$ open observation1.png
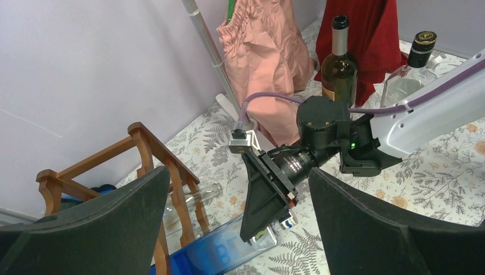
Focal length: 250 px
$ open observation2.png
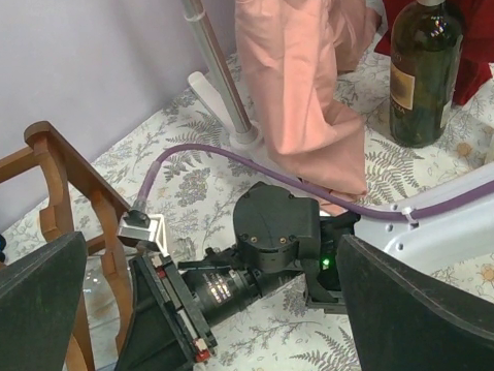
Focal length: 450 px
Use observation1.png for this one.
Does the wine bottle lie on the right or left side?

right

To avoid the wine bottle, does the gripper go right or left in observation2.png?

left

